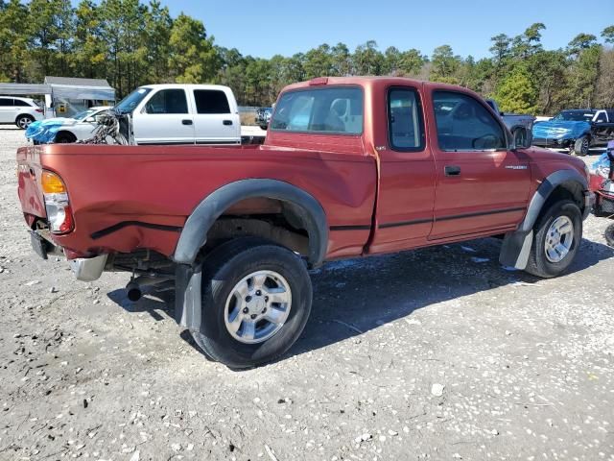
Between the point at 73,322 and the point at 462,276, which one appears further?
the point at 462,276

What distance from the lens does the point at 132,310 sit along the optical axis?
401cm

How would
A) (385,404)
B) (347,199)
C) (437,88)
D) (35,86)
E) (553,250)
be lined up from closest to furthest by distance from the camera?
(385,404) → (347,199) → (437,88) → (553,250) → (35,86)

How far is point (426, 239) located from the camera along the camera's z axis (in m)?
4.15

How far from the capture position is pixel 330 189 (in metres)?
3.38

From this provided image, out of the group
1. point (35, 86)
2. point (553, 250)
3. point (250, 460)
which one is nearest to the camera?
point (250, 460)

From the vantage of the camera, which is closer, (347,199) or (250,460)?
(250,460)

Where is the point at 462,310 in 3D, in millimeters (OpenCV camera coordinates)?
(1362, 700, 4266)

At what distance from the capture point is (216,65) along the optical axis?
48594mm

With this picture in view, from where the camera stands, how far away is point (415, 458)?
8.00ft

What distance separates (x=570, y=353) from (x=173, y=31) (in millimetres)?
48184

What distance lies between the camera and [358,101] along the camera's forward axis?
3840 mm

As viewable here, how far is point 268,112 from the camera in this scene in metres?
27.1

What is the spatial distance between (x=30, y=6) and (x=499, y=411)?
167ft

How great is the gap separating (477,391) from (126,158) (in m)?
2.49

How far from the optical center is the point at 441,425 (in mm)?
2695

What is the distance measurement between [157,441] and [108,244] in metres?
1.09

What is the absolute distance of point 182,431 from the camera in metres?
2.57

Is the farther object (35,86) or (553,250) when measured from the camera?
(35,86)

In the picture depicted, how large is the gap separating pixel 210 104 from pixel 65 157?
1025cm

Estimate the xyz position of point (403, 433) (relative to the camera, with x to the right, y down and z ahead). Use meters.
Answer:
(0.52, 1.09, 2.62)

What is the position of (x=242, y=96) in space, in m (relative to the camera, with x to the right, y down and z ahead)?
(-9.93, -20.53, 74.88)

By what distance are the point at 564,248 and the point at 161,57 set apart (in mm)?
47478
